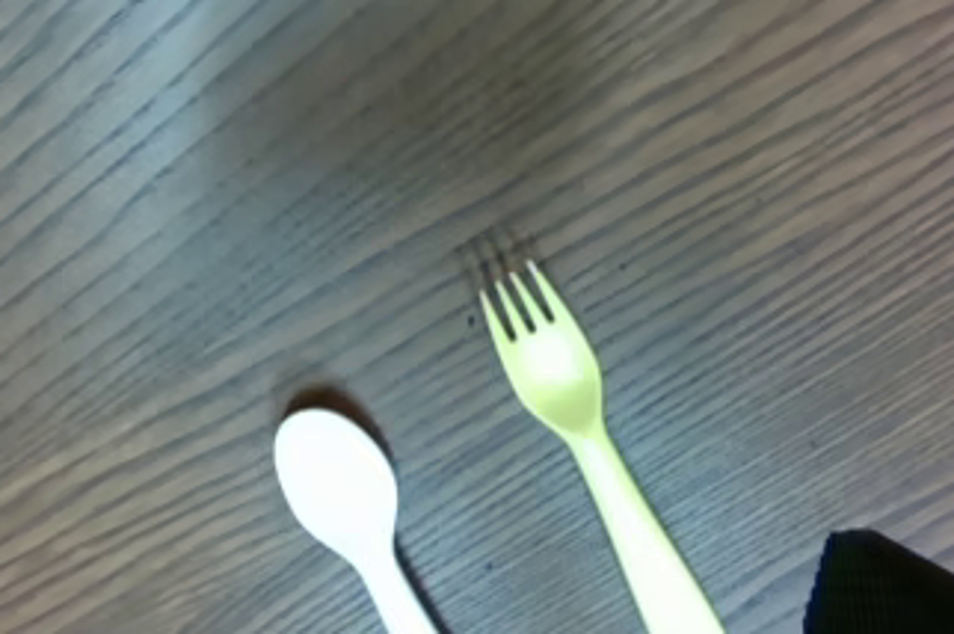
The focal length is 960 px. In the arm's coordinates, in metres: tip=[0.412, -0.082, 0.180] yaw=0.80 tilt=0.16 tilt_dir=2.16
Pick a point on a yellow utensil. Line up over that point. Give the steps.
Yellow utensil: pixel (546, 356)
Spot straight below the gripper: (320, 181)
Offset right in the picture ≈ 0.066 m
Offset up in the picture ≈ -0.051 m
Picture right, in the arm's axes = (cos(yaw), sin(yaw)) = (cos(0.80), sin(0.80)) = (0.697, 0.717)
Picture up, in the arm's axes = (-sin(yaw), cos(yaw)) = (-0.717, 0.697)
Move = offset right * picture right + offset up * picture up = 0.066 * (0.697, 0.717) + (-0.051) * (-0.717, 0.697) = (0.083, 0.012) m
New position = tip + move = (0.412, -0.082) + (0.083, 0.012) = (0.495, -0.070) m
Distance to move = sqrt(0.083^2 + 0.012^2) = 0.084 m
Already lined up (within 0.02 m)? 0.084 >= 0.02, so no
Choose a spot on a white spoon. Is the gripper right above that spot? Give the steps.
White spoon: pixel (330, 460)
Spot straight below the gripper: (320, 181)
Offset right in the picture ≈ 0.003 m
Offset up in the picture ≈ -0.085 m
Picture right, in the arm's axes = (cos(yaw), sin(yaw)) = (cos(0.80), sin(0.80)) = (0.697, 0.717)
Picture up, in the arm's axes = (-sin(yaw), cos(yaw)) = (-0.717, 0.697)
Move = offset right * picture right + offset up * picture up = 0.003 * (0.697, 0.717) + (-0.085) * (-0.717, 0.697) = (0.063, -0.057) m
New position = tip + move = (0.412, -0.082) + (0.063, -0.057) = (0.475, -0.139) m
Distance to move = sqrt(0.063^2 + (-0.057)^2) = 0.085 m
Lined up (within 0.02 m)? 0.085 >= 0.02, so no
